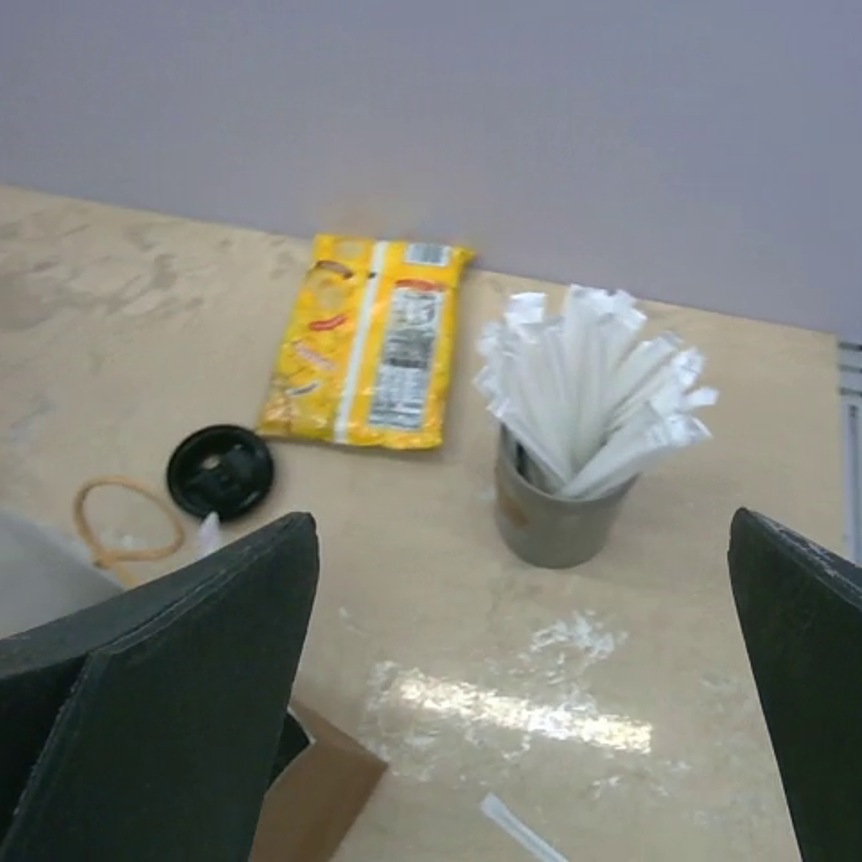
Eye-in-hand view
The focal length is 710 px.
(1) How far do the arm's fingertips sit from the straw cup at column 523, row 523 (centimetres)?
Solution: 40.3
